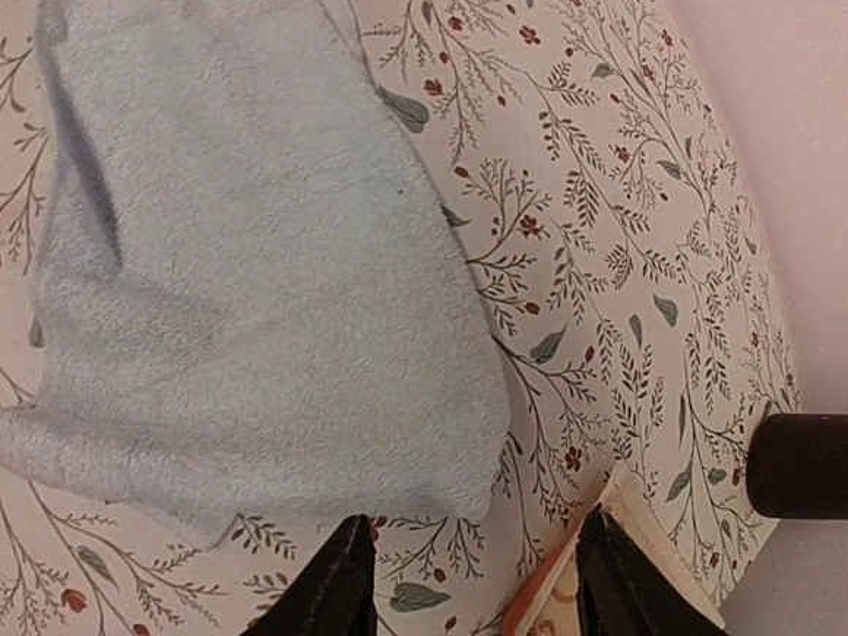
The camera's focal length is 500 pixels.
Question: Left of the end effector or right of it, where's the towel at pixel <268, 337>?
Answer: left

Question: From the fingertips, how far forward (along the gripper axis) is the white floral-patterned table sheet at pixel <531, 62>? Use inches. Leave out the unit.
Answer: 11.1

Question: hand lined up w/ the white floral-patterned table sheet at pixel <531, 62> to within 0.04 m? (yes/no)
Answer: No

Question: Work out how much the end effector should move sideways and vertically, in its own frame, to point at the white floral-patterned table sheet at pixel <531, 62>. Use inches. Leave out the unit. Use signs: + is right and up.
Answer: 1.6, 3.5

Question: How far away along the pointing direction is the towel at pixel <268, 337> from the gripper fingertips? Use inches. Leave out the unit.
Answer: 4.3

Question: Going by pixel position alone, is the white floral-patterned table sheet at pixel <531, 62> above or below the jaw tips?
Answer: Above

